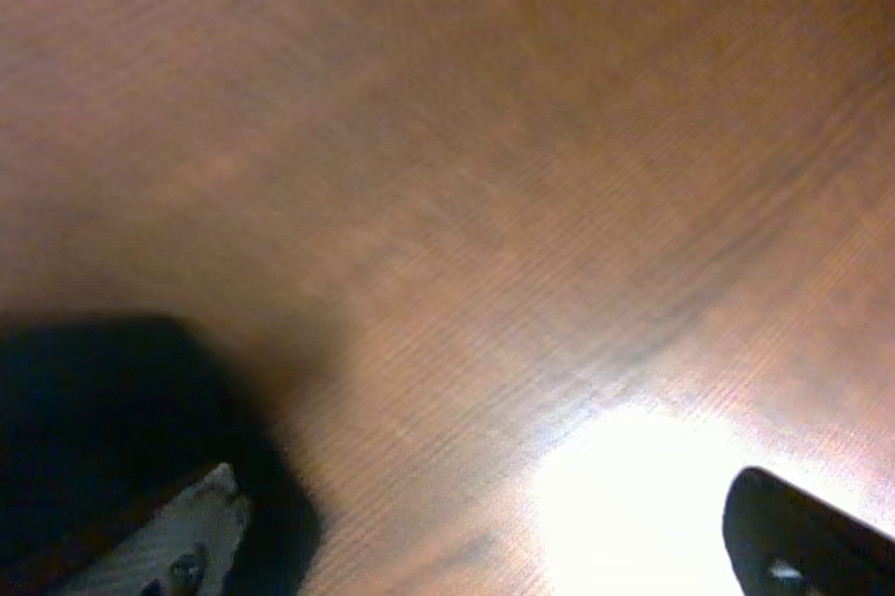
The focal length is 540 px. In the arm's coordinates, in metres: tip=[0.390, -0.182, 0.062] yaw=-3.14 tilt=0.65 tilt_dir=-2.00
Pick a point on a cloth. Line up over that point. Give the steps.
Cloth: at (70, 432)
Going straight down, the gripper lands at: (410, 445)
Offset right in the picture: about -0.088 m
Offset up in the picture: about 0.005 m
Picture right, in the arm's axes = (cos(yaw), sin(yaw)) = (cos(-3.14), sin(-3.14)) = (-1.000, -0.002)
Picture up, in the arm's axes = (-sin(yaw), cos(yaw)) = (0.002, -1.000)
Move = offset right * picture right + offset up * picture up = -0.088 * (-1.000, -0.002) + 0.005 * (0.002, -1.000) = (0.088, -0.005) m
Target = tip + move = (0.390, -0.182) + (0.088, -0.005) = (0.478, -0.187) m
Distance to move = sqrt(0.088^2 + (-0.005)^2) = 0.088 m
Already lined up (within 0.02 m)? 0.088 >= 0.02, so no
